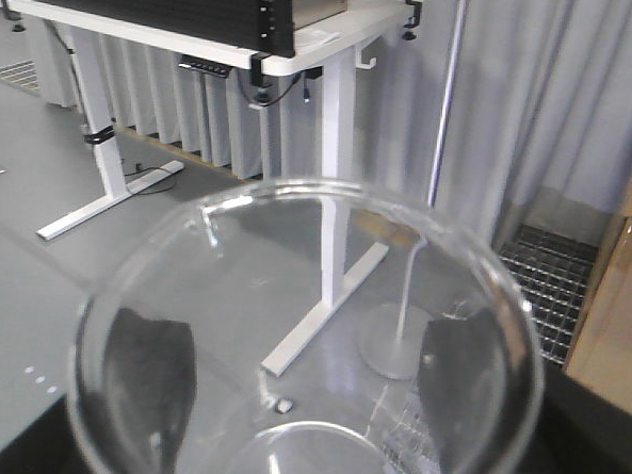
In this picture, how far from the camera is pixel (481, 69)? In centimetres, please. Around 147.1 cm
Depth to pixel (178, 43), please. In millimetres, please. Around 1061 mm
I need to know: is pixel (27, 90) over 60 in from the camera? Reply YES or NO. YES
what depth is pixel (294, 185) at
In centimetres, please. Around 12.2 cm
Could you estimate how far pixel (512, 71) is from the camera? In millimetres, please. Around 1405 mm
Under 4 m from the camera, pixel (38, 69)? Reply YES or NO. YES
